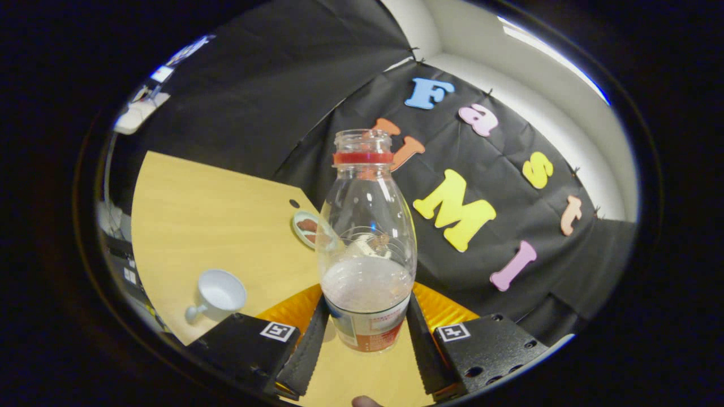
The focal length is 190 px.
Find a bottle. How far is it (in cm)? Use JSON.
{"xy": [365, 249], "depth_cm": 8.9}
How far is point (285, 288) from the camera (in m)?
0.394
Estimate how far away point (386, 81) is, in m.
0.976
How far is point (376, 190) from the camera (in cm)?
9.2
